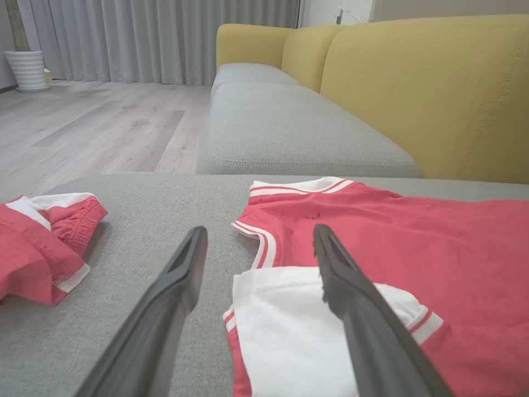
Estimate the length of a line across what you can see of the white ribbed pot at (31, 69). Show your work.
Real size ≈ 27.6 cm
Endpoints: (14, 72), (43, 67)
Size in the image = √((43 - 14)² + (72 - 67)²) = 29 px
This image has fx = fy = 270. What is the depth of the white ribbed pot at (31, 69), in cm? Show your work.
Distance = focal length · real size / size in the image = 270 · 27.6 / 29 = 257.0 cm
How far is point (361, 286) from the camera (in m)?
0.074
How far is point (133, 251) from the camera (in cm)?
27.5
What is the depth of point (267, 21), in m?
3.225
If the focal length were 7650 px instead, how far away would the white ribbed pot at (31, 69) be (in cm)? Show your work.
Distance = focal length · real size / size in the image = 7650 · 27.6 / 29 = 7280.7 cm
